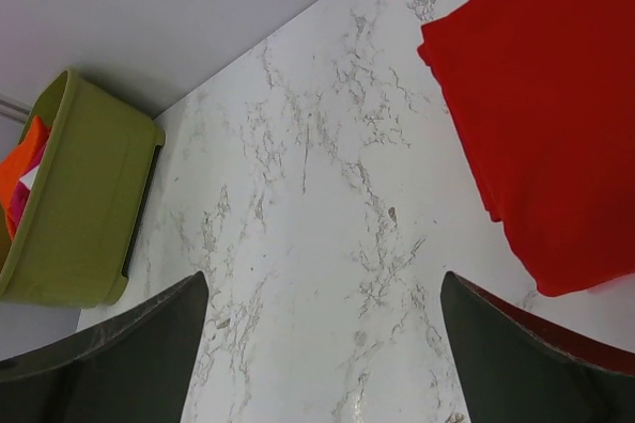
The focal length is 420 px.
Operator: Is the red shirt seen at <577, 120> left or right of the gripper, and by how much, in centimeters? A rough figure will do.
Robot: 12 to the right
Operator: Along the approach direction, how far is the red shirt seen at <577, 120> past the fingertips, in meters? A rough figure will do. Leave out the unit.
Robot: 0.09
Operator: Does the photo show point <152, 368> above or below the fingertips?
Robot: below
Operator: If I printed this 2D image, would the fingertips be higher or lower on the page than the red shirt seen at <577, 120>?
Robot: lower
